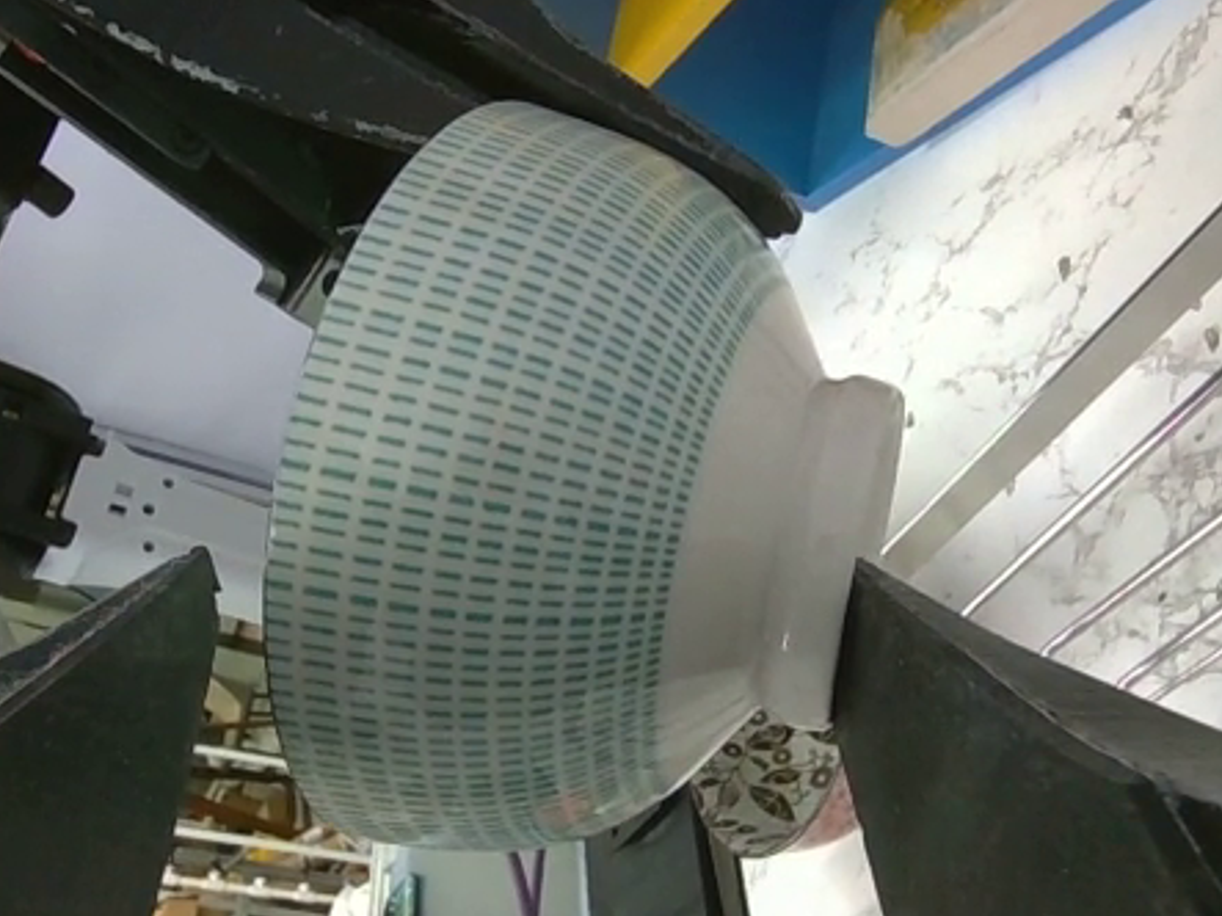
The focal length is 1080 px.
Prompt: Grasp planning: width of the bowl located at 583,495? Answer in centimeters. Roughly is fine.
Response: approximately 7 cm

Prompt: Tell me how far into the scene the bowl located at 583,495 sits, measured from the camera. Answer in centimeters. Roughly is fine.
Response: approximately 12 cm

